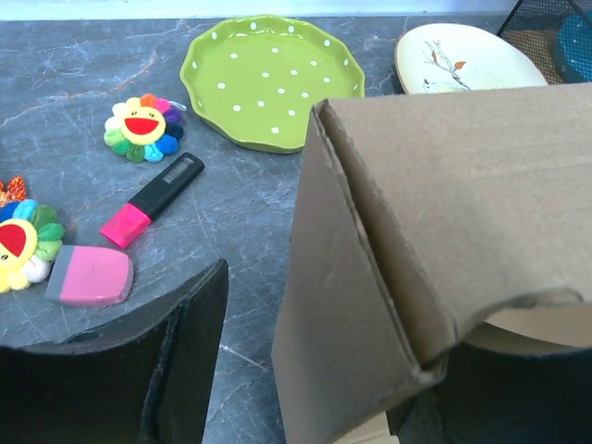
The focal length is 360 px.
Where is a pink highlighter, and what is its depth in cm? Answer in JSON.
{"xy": [144, 207], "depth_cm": 30.2}
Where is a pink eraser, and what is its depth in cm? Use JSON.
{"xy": [89, 275], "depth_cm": 26.6}
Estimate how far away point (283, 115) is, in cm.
37.7
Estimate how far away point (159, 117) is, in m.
0.34
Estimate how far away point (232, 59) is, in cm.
40.1
